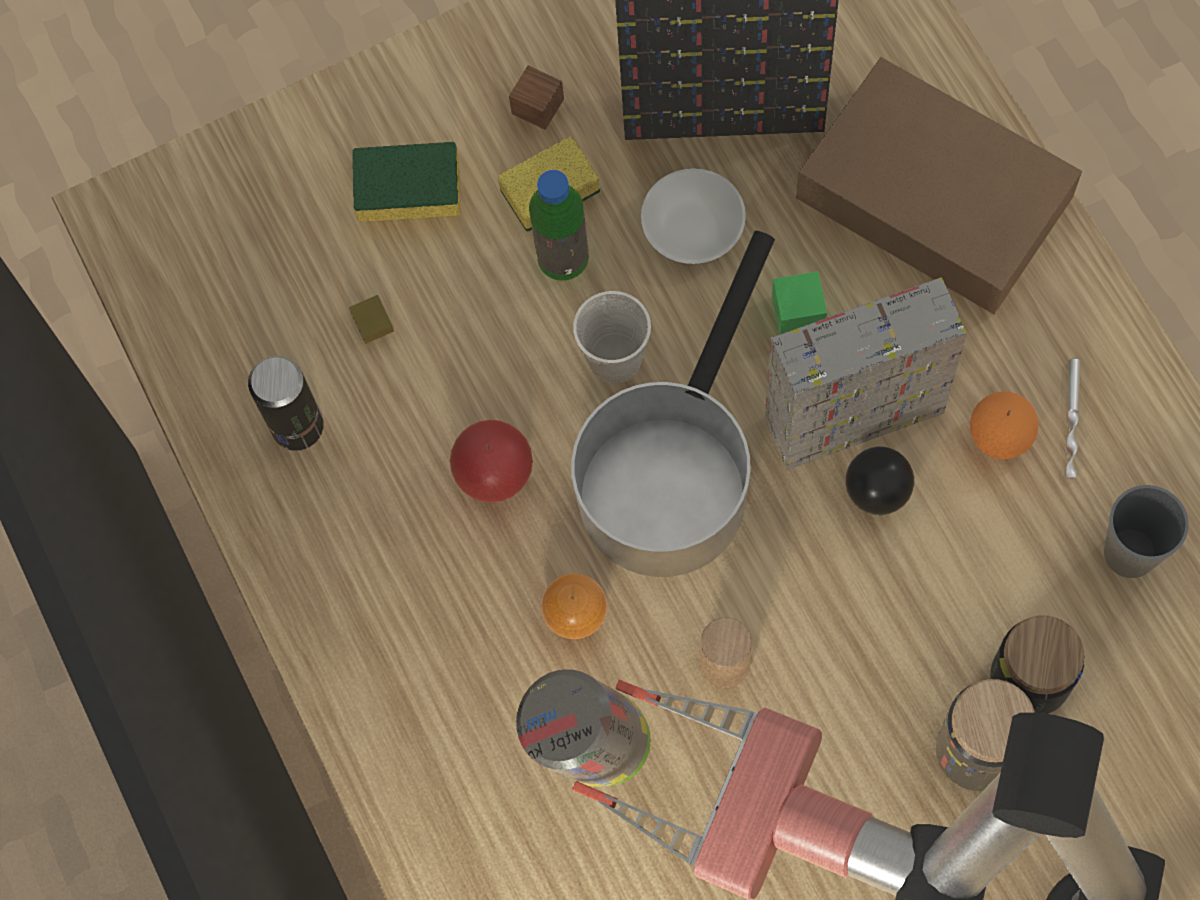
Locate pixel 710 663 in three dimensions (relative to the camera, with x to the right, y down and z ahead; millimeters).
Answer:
(102, 198, 2145)

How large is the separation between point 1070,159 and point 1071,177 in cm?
89.6

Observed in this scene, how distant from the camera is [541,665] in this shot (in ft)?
7.318

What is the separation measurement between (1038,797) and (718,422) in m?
0.726

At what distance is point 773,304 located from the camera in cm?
234.3

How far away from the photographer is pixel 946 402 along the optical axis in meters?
2.267

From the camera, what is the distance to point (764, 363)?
232.3 cm

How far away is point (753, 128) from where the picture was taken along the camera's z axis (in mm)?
2393

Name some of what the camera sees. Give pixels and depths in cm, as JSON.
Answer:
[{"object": "pot", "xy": [669, 458], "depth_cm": 229.0}, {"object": "sponge", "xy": [529, 170], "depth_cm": 236.7}]

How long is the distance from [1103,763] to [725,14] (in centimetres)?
78.9

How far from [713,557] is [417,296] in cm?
41.2

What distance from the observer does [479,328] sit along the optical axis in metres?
2.349

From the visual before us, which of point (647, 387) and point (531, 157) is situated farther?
point (531, 157)

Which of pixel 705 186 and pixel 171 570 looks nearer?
pixel 705 186

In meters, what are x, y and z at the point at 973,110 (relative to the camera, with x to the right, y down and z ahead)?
(0.377, -0.343, 2.337)

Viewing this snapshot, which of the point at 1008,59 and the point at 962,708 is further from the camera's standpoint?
the point at 1008,59

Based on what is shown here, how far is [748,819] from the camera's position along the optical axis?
1851mm

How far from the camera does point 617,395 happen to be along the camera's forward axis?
2217 mm
